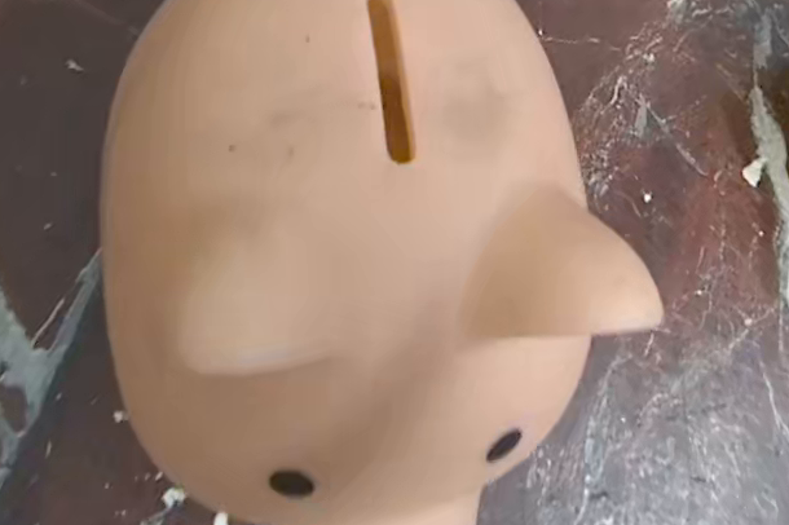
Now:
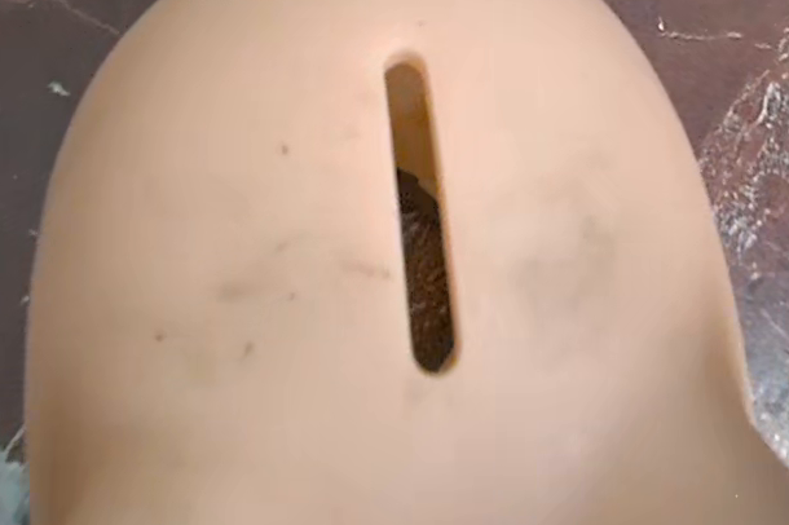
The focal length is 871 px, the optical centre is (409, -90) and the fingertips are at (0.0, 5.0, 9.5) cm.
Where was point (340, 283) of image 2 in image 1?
[346, 112]
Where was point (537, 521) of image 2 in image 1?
[460, 253]
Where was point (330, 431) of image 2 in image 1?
[343, 193]
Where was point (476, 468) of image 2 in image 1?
[425, 218]
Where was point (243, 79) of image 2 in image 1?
[275, 1]
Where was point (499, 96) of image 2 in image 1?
[438, 14]
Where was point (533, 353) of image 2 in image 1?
[457, 156]
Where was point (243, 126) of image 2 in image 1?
[279, 27]
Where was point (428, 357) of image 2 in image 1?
[397, 155]
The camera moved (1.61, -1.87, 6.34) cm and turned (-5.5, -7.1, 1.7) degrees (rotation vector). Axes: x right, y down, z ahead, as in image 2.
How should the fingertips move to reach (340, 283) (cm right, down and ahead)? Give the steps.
Match in image 1: (346, 112)
Lens distortion: small
Corrected for the turn = (346, 112) rotated by (5.5, 7.1, -1.7) degrees = (459, 25)
Parallax in y = 25 - 283 = -258 px
Pixels from centre = 25 - (-90) = 115 px
Depth = (focal length · move down - pixels from centre · move ahead) / parallax = (871 · (-1.87) - 115 · 6.34) / (-258) = (-1628.77 - 729.1) / (-258) = -2357.87 / (-258) = 9.1 cm
Right of the camera ≈ -0.7 cm
Down from the camera ≈ 3.7 cm
Offset = (right, down, depth) - fingertips = (-0.7, 3.7, 9.1) - (0.0, 5.0, 9.5) = (-0.7, -1.3, -0.4) cm
Between the fingers? maybe
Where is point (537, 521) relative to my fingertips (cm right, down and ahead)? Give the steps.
Match in image 1: (460, 253)
Lens distortion: small
Corrected for the turn = (460, 253) rotated by (5.5, 7.1, -1.7) degrees = (575, 161)
Parallax in y = 161 - 521 = -360 px
Pixels from centre = 161 - (-90) = 251 px
Depth = (focal length · move down - pixels from centre · move ahead) / parallax = (871 · (-1.87) - 251 · 6.34) / (-360) = (-1628.77 - 1591.34) / (-360) = -3220.11 / (-360) = 8.9 cm
Right of the camera ≈ 1.3 cm
Down from the camera ≈ 5.9 cm
Offset = (right, down, depth) - fingertips = (1.3, 5.9, 8.9) - (0.0, 5.0, 9.5) = (1.3, 0.9, -0.6) cm
Between the fingers? yes
